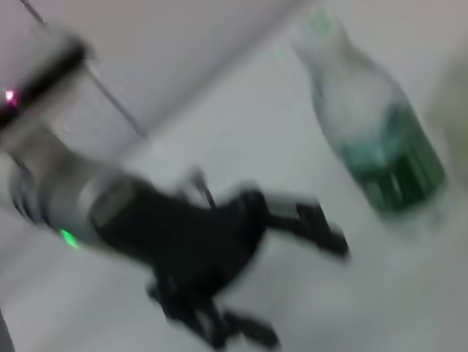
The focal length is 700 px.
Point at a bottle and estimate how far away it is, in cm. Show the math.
Location: (371, 127)
Opposite edges: (325, 136), (400, 88)
Size in pixels = √((400 - 325)² + (136 - 88)²) = 89 px
Physical size ≈ 5.6 cm
Depth = focal length × physical size / size in pixels = 700 × 5.6 / 89 = 44.0 cm
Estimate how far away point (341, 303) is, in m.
0.518
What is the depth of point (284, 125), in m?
0.734
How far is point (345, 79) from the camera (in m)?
0.436
